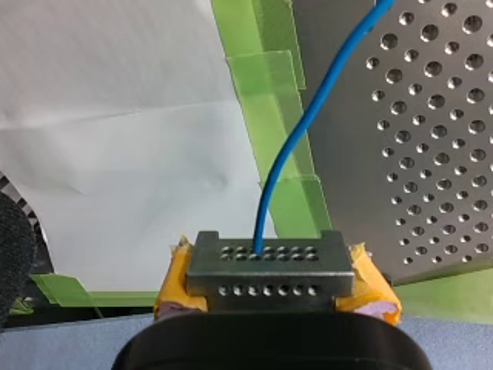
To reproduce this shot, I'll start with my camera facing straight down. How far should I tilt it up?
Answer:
43°
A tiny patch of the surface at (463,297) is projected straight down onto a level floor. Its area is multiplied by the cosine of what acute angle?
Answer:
8°
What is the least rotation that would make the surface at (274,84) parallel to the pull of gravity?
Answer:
89°
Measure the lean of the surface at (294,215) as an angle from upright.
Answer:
89°
